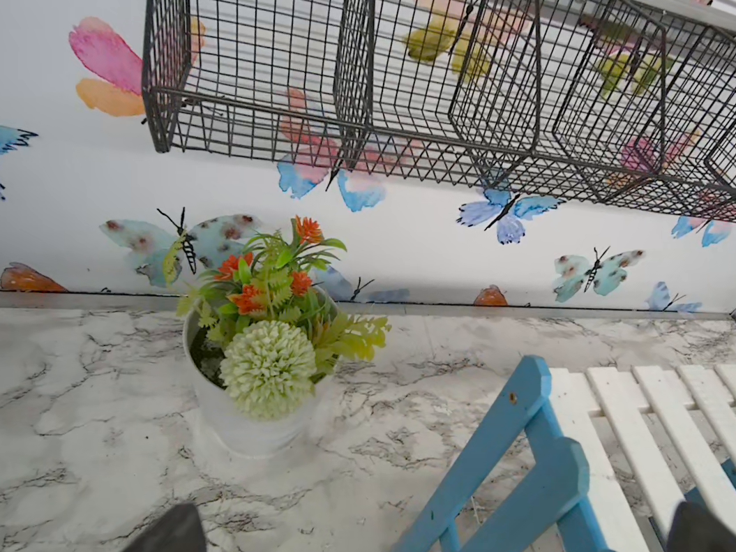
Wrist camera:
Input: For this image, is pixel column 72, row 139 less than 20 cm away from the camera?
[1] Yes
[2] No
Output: [2]
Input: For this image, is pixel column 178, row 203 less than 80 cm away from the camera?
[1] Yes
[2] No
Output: [1]
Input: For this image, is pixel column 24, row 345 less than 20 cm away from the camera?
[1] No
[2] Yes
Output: [1]
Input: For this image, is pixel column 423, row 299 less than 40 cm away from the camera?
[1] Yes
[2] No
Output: [2]
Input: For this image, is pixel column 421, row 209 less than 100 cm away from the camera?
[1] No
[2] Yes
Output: [2]
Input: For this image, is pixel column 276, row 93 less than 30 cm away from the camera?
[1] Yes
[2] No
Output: [2]
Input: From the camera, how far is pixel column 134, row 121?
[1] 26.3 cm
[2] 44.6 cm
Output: [2]
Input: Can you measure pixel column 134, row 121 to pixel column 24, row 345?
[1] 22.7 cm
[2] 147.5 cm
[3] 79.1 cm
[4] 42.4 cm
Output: [1]
